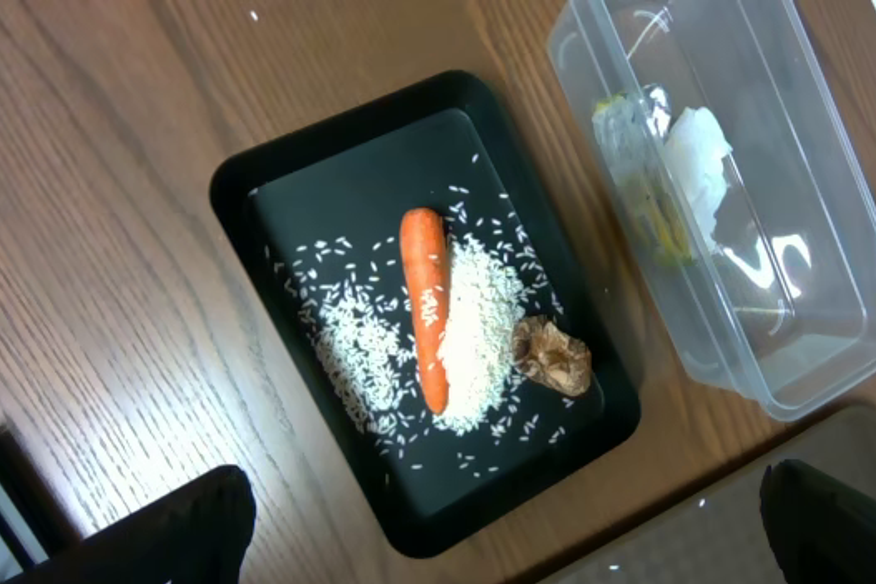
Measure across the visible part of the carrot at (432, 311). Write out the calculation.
Actual size: about 13.2 cm
Edges: (417, 208), (446, 404)
Size in the image = sqrt((446 - 417)^2 + (404 - 208)^2) = 198 px
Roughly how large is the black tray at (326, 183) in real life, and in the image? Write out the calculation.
Actual size: about 28.5 cm
Edges: (336, 117), (535, 494)
Size in the image = sqrt((535 - 336)^2 + (494 - 117)^2) = 426 px
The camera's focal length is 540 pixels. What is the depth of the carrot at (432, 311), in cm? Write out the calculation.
Depth = focal length * actual size / size in the image = 540 * 13.2 / 198 = 36.0 cm
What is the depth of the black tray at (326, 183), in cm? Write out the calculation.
Depth = focal length * actual size / size in the image = 540 * 28.5 / 426 = 36.1 cm
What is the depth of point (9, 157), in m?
0.323
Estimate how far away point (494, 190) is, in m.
0.392
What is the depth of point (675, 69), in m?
0.432
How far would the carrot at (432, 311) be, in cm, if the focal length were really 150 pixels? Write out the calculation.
Depth = focal length * actual size / size in the image = 150 * 13.2 / 198 = 10.0 cm
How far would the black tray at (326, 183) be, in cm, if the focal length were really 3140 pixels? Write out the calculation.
Depth = focal length * actual size / size in the image = 3140 * 28.5 / 426 = 210.1 cm
